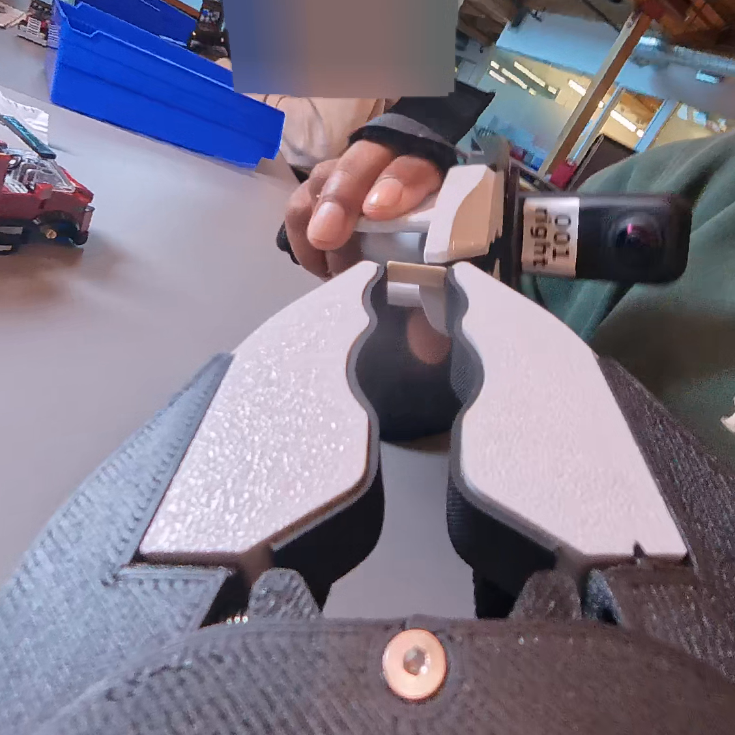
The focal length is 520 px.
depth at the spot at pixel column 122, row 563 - 0.069m
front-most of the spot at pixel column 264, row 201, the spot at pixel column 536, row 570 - The spot at pixel column 536, row 570
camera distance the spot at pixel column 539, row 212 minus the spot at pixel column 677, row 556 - 0.195m
